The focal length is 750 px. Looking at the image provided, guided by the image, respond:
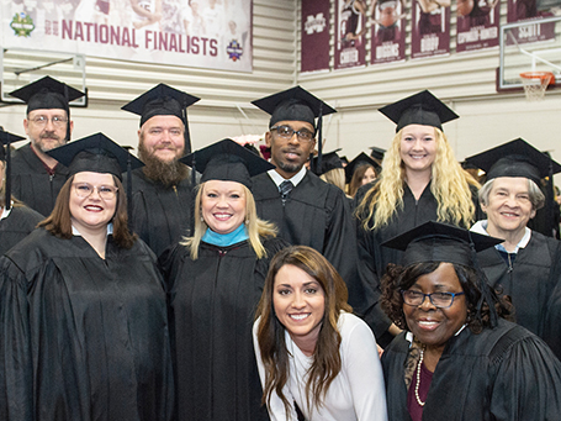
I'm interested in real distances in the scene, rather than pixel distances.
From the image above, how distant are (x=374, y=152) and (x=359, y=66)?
761 cm

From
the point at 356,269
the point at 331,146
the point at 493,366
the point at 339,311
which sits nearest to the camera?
the point at 493,366

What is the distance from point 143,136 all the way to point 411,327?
2.20m

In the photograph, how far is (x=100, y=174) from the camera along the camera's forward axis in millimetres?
3004

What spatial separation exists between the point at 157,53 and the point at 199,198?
11.6 metres

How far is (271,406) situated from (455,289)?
869 millimetres

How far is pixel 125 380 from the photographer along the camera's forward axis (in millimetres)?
2916

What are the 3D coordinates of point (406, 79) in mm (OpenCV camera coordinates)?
(2380, -2468, 14425)

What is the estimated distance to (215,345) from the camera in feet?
9.92

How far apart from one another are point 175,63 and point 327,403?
12585mm

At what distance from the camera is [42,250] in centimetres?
287

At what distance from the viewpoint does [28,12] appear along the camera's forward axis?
12.6 m

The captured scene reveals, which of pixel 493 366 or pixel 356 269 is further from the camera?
pixel 356 269

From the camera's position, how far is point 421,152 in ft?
12.8

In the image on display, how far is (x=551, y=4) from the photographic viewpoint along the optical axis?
37.7 feet

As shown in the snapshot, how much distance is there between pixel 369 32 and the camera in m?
15.1

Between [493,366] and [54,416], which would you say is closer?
[493,366]

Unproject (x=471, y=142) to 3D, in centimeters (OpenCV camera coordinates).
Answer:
(336, -118, 1335)

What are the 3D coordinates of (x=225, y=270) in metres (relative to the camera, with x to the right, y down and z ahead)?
(-0.23, 0.25, 3.06)

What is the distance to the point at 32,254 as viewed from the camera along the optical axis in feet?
9.35

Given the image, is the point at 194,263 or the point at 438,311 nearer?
the point at 438,311

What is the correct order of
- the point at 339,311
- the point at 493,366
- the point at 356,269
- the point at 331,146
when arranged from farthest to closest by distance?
the point at 331,146 > the point at 356,269 > the point at 339,311 > the point at 493,366

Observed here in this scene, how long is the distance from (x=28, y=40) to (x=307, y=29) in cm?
616
